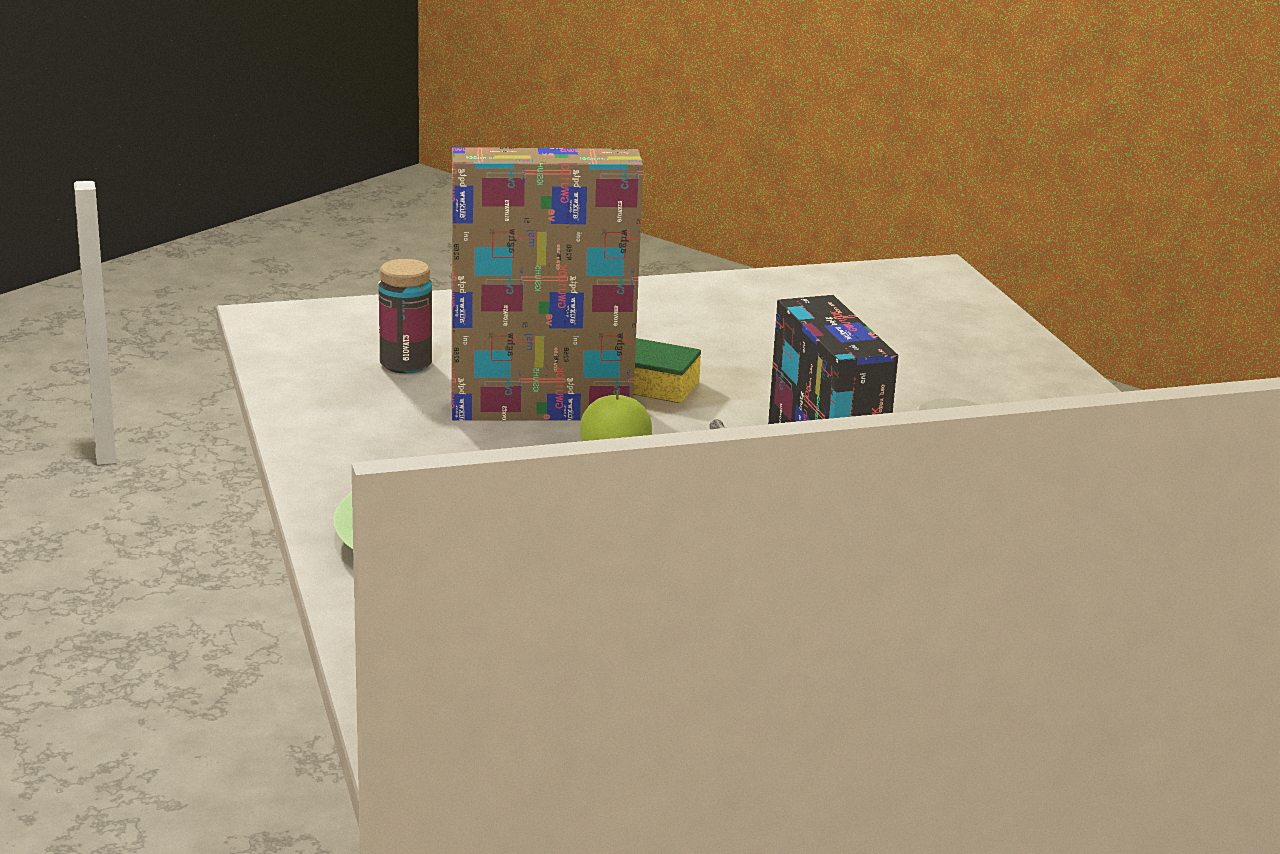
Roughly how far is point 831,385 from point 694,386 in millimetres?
438

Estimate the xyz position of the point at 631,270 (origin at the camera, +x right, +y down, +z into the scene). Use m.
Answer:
(-0.009, -0.169, 2.225)

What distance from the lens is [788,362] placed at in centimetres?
206.4

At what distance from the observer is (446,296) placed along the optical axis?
2.614 meters

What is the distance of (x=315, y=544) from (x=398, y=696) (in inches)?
21.01

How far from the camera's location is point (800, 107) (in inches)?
183.72

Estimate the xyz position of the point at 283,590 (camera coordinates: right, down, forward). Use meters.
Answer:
(-0.595, 0.273, 3.443)

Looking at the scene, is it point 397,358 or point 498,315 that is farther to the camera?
point 397,358

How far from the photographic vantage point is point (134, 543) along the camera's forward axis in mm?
3568

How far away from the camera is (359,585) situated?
1.459m

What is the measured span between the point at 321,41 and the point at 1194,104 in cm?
216.4

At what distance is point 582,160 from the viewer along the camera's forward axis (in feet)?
7.150

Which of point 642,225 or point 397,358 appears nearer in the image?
point 397,358

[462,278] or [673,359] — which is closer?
[462,278]

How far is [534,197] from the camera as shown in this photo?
7.150 feet

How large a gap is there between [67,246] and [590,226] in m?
2.769

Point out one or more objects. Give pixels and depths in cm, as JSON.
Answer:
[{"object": "jar", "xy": [405, 316], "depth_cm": 235.6}]

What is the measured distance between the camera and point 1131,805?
1765mm
